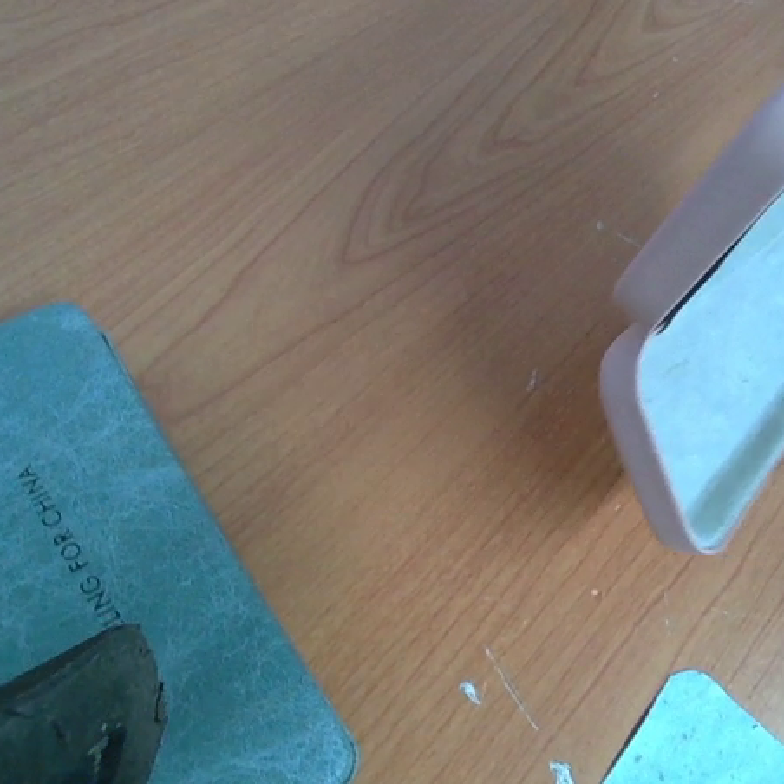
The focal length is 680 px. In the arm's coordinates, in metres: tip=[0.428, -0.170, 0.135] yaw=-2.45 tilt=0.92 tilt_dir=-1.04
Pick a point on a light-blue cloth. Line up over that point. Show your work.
Light-blue cloth: at (701, 767)
Going straight down, the gripper lands at: (394, 716)
Gap right in the image ≈ 0.099 m
Gap up in the image ≈ -0.013 m
Image right, in the arm's axes = (cos(yaw), sin(yaw)) = (cos(-2.45), sin(-2.45)) = (-0.770, -0.638)
Image up, in the arm's axes = (-sin(yaw), cos(yaw)) = (0.638, -0.770)
Move = gap right × image right + gap up × image up = 0.099 × (-0.770, -0.638) + (-0.013) × (0.638, -0.770) = (-0.085, -0.053) m
New position = tip + move = (0.428, -0.170) + (-0.085, -0.053) = (0.343, -0.223) m
Distance to move = √((-0.085)² + (-0.053)²) = 0.100 m
Lined up before the move (within 0.02 m)? 0.100 ≥ 0.02, so no
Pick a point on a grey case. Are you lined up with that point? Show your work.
Grey case: at (68, 528)
Going straight down, the gripper lands at: (394, 716)
Gap right in the image ≈ -0.090 m
Gap up in the image ≈ 0.042 m
Image right, in the arm's axes = (cos(yaw), sin(yaw)) = (cos(-2.45), sin(-2.45)) = (-0.770, -0.638)
Image up, in the arm's axes = (-sin(yaw), cos(yaw)) = (0.638, -0.770)
Move = gap right × image right + gap up × image up = -0.090 × (-0.770, -0.638) + 0.042 × (0.638, -0.770) = (0.096, 0.025) m
New position = tip + move = (0.428, -0.170) + (0.096, 0.025) = (0.524, -0.145) m
Distance to move = √(0.096² + 0.025²) = 0.099 m
Lined up (within 0.02 m)? 0.099 ≥ 0.02, so no
